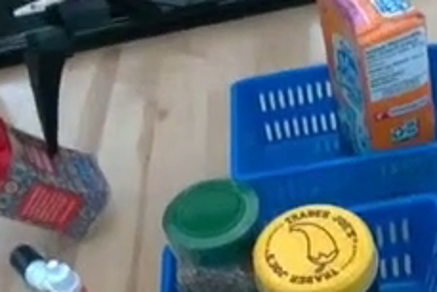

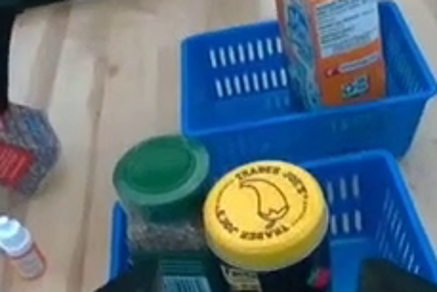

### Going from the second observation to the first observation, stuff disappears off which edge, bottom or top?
Bottom.

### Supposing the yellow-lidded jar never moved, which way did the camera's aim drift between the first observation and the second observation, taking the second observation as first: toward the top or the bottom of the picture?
The top.

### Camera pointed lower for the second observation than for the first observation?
Yes.

